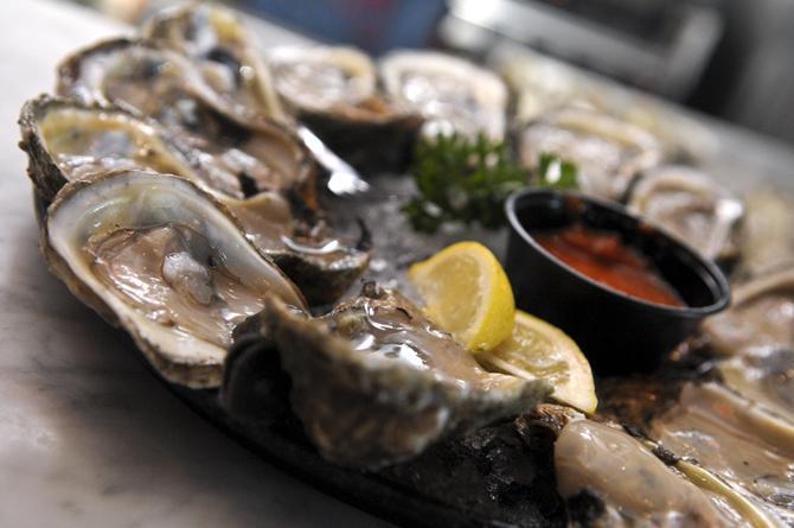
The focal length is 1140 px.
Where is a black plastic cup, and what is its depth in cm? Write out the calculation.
Location: (595, 301)
Edges: (505, 209), (695, 330)
Apparent size = √((695 − 505)² + (330 − 209)²) = 225 px
True size ≈ 6.2 cm
Distance = focal length × true size / apparent size = 1140 × 6.2 / 225 = 31.4 cm
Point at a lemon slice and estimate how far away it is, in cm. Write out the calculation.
Location: (545, 361)
Edges: (508, 337), (597, 400)
Apparent size = √((597 − 508)² + (400 − 337)²) = 109 px
True size ≈ 2.7 cm
Distance = focal length × true size / apparent size = 1140 × 2.7 / 109 = 28.2 cm
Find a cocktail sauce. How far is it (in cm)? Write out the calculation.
Location: (608, 262)
Edges: (536, 231), (685, 304)
Apparent size = √((685 − 536)² + (304 − 231)²) = 166 px
True size ≈ 4.9 cm
Distance = focal length × true size / apparent size = 1140 × 4.9 / 166 = 33.7 cm
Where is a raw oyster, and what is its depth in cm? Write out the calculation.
Location: (153, 148)
Edges: (23, 110), (362, 269)
Apparent size = √((362 − 23)² + (269 − 110)²) = 374 px
True size ≈ 9.6 cm
Distance = focal length × true size / apparent size = 1140 × 9.6 / 374 = 29.3 cm
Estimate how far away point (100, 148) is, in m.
0.293
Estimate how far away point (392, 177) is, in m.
0.390
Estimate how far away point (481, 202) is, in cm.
36.2
